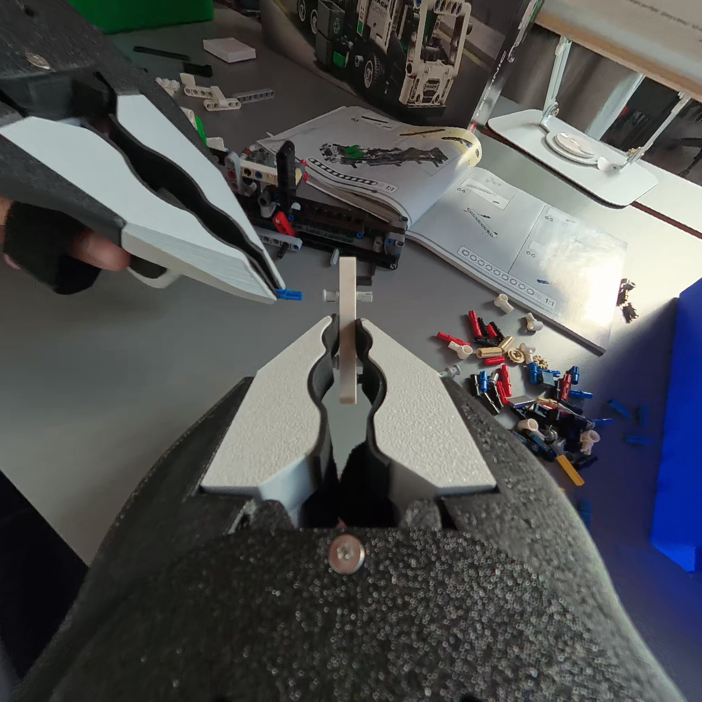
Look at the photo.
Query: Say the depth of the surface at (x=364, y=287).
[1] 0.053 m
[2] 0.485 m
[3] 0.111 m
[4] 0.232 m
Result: [4] 0.232 m
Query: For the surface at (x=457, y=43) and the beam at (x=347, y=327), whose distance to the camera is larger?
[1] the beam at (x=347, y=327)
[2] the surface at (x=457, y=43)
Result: [2] the surface at (x=457, y=43)
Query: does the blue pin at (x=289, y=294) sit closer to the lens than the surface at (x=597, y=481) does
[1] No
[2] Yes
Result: [2] Yes
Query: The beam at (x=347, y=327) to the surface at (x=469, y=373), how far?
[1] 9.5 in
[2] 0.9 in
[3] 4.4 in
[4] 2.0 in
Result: [3] 4.4 in
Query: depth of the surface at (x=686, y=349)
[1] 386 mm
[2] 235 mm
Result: [2] 235 mm
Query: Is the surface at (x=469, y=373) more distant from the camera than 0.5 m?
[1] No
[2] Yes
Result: [1] No
